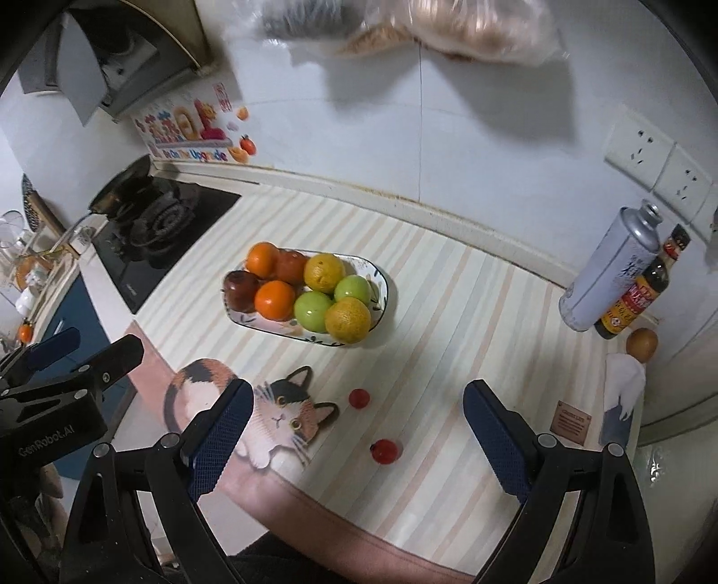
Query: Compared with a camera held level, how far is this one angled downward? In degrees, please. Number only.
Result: 56
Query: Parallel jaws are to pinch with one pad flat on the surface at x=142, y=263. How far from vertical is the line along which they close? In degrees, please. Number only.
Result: 1
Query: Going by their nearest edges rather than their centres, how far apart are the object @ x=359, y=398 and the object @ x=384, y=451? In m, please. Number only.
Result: 0.050
